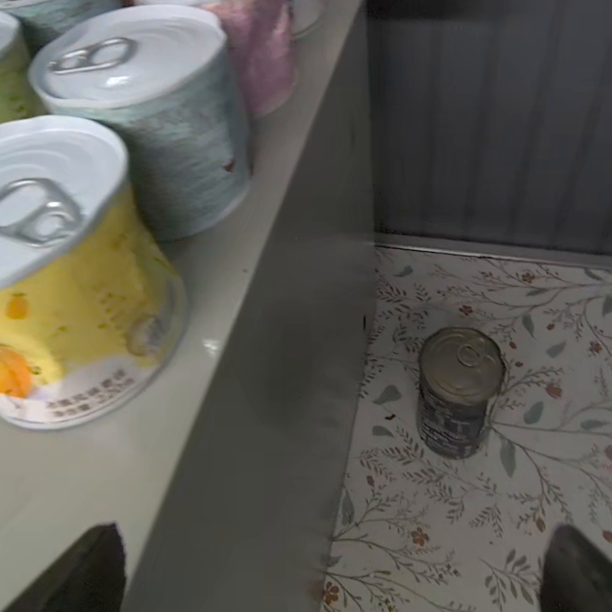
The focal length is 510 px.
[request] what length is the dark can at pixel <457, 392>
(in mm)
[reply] I'd guess 120 millimeters.
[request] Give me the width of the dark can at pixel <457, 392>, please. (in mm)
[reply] The dark can at pixel <457, 392>: about 66 millimeters.
